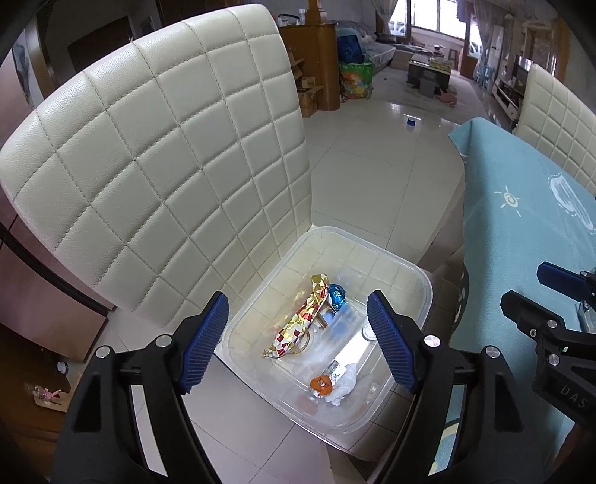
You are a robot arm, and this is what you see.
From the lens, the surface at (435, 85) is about 2.036 meters away.
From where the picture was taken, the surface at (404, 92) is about 2.244 meters away.
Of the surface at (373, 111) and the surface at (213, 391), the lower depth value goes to the surface at (213, 391).
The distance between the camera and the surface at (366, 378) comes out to 0.346 meters.
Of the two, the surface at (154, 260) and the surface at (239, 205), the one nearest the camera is the surface at (154, 260).
